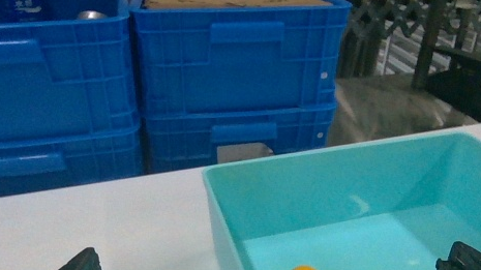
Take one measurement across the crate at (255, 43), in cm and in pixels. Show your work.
Physical span ≈ 30.0 cm
Edges: (139, 51), (340, 38)
Apparent span = √((340 − 139)² + (51 − 38)²) = 201 px
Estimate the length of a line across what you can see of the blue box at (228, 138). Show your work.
Physical span ≈ 30.1 cm
Edges: (147, 144), (327, 131)
Apparent span = √((327 − 147)² + (144 − 131)²) = 180 px
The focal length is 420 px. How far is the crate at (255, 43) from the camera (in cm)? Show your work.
Distance = focal length × physical span / apparent span = 420 × 30.0 / 201 = 62.7 cm
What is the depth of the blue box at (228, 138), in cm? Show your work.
Distance = focal length × physical span / apparent span = 420 × 30.1 / 180 = 70.2 cm
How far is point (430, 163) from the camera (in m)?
0.49
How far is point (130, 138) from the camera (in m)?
0.61
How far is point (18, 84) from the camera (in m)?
0.53
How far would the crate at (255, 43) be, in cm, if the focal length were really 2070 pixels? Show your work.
Distance = focal length × physical span / apparent span = 2070 × 30.0 / 201 = 309.0 cm
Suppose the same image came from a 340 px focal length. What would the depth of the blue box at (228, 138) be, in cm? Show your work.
Distance = focal length × physical span / apparent span = 340 × 30.1 / 180 = 56.9 cm
